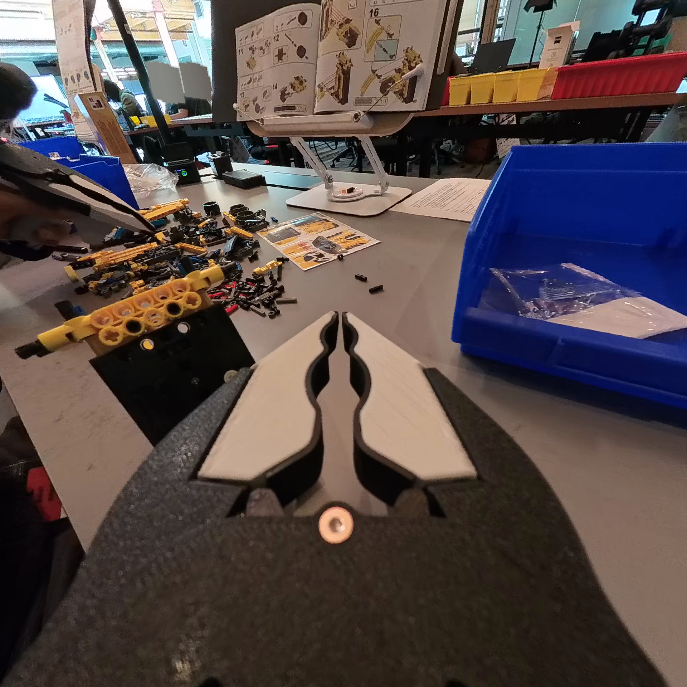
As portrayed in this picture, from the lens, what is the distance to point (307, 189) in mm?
681

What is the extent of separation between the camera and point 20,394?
25.4cm

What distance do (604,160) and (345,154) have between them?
4605 mm

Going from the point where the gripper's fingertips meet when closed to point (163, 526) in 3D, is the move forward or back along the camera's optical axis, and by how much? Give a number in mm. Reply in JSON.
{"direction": "back", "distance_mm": 97}

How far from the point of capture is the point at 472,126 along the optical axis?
145.5 cm

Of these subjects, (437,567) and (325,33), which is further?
(325,33)

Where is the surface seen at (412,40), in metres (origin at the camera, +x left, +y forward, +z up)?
(-0.083, 0.349, 0.367)

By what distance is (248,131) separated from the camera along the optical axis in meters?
2.355

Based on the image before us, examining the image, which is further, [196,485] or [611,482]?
[611,482]

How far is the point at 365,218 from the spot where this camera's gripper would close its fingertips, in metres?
0.402

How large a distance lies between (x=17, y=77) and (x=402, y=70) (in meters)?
0.412

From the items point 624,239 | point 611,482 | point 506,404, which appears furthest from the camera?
point 624,239

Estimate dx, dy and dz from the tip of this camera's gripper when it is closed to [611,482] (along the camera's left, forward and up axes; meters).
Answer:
(-0.149, 0.008, -0.092)

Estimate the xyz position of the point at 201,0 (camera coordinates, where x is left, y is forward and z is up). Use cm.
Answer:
(222.7, 452.5, 538.4)

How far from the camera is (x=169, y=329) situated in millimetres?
129

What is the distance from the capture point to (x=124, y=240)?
20.07 inches

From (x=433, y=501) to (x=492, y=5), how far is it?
5.191 metres

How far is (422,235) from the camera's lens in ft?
1.405

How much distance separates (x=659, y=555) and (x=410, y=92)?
0.482 metres

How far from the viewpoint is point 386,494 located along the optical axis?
0.238 feet

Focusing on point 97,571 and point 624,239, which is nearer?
point 97,571

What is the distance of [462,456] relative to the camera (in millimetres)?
69

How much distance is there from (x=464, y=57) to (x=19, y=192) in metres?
5.069

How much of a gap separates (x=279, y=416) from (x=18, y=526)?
29.2cm

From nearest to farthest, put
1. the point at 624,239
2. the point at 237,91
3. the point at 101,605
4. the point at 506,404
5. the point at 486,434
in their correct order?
the point at 101,605 < the point at 486,434 < the point at 506,404 < the point at 624,239 < the point at 237,91

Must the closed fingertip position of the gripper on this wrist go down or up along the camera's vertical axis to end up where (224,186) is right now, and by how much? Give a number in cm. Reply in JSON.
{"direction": "up", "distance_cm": 39.9}

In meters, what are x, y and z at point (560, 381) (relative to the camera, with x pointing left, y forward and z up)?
(-0.161, 0.213, -0.028)
